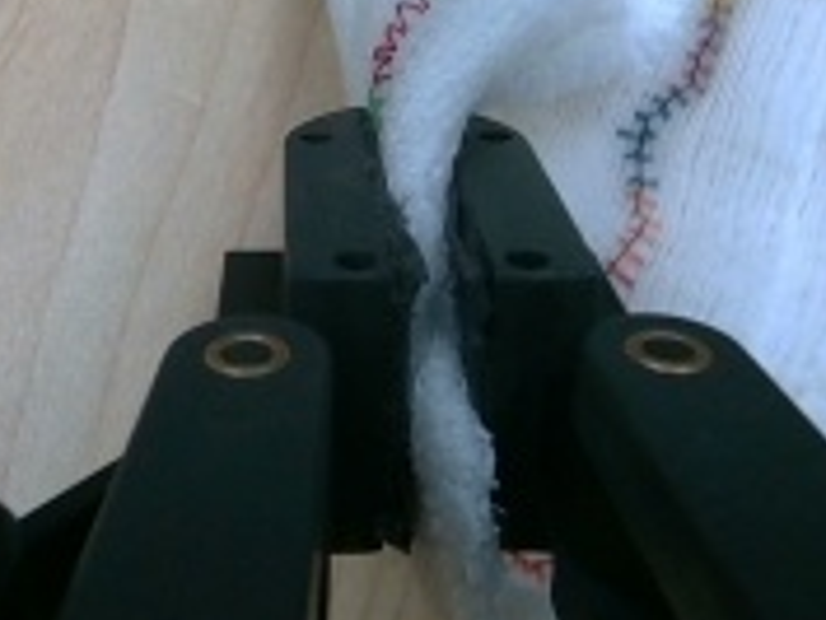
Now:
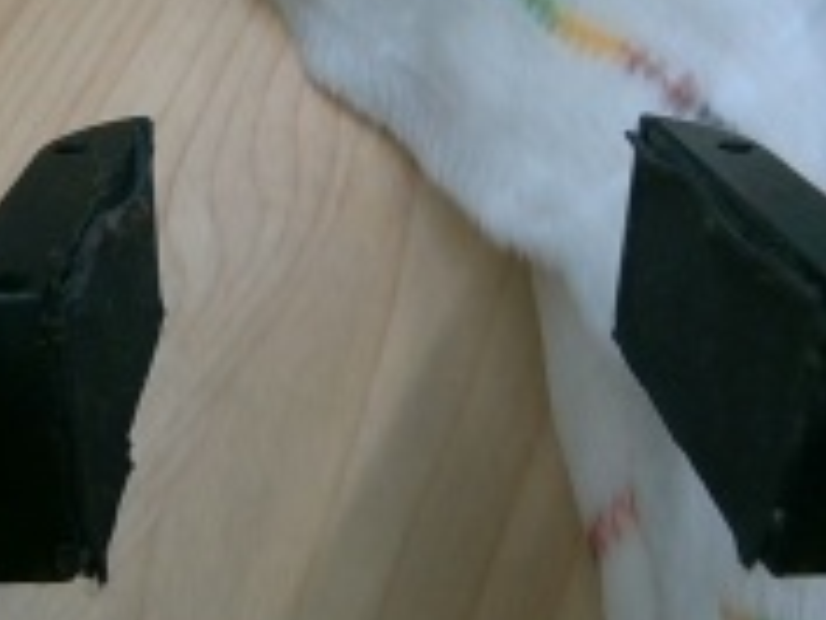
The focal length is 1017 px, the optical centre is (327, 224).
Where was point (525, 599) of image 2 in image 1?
hidden
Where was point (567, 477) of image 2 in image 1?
hidden
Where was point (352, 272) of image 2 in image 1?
[78, 18]
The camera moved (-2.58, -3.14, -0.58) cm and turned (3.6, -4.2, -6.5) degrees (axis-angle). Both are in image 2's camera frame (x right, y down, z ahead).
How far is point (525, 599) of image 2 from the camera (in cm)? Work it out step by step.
In image 1: hidden, so can't triangulate
Depth by eye: about 13.4 cm
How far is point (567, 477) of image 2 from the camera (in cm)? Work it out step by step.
In image 1: hidden, so can't triangulate
Depth by eye: about 14.0 cm
